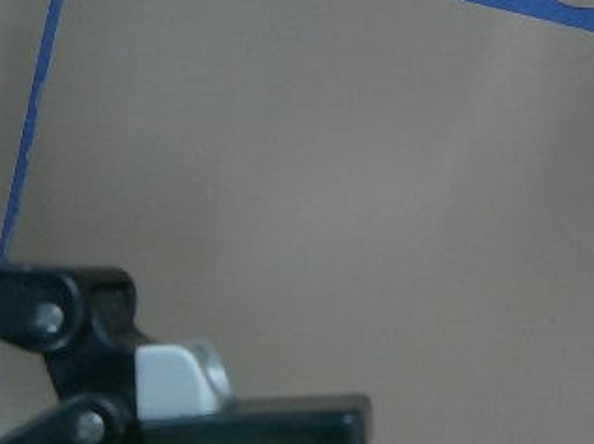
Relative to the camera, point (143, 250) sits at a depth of 507 millimetres.
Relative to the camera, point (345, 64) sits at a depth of 428 millimetres.
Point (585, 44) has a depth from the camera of 365 millimetres.
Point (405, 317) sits 420 millimetres from the camera.
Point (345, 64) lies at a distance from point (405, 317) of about 129 millimetres.
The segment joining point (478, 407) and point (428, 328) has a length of 43 millimetres.
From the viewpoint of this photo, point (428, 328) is 414 millimetres away.
